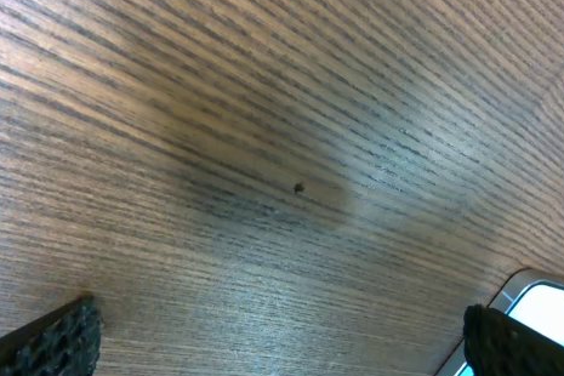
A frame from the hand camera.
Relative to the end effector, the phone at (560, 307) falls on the right.
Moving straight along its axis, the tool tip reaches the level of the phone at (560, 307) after 2.1 inches.
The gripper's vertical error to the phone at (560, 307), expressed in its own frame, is 1.7 inches down.
